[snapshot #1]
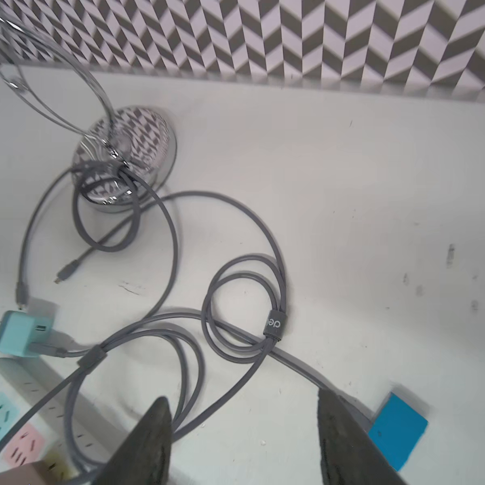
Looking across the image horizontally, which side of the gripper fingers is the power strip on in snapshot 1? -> left
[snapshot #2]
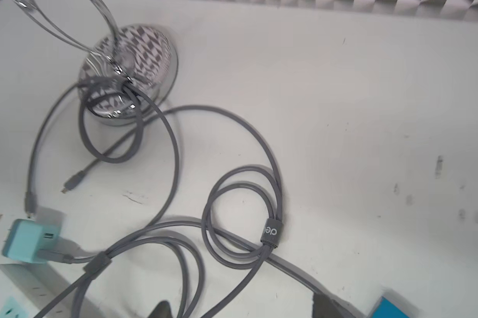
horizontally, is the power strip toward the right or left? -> left
